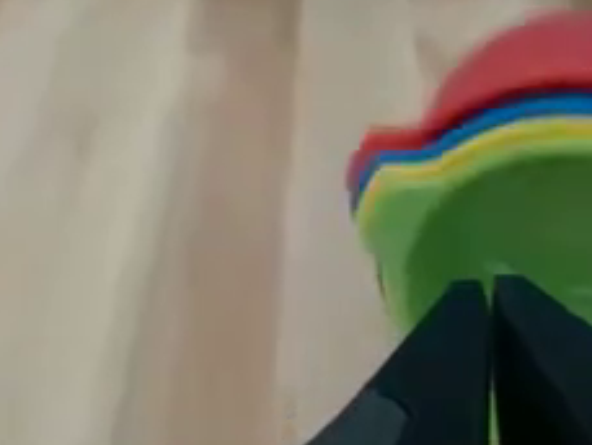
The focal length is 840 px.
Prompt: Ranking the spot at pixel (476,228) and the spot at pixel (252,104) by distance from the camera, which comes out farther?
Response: spot at pixel (252,104)

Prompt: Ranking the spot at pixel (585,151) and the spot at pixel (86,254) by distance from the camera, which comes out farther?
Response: spot at pixel (86,254)

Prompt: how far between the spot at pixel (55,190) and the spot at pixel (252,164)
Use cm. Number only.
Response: 5.8

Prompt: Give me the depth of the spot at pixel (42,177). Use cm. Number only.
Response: 26.6

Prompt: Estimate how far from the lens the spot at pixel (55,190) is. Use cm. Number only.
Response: 26.1

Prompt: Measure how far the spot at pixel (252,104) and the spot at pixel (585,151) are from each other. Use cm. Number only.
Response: 18.1

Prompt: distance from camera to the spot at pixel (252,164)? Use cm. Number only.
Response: 26.4

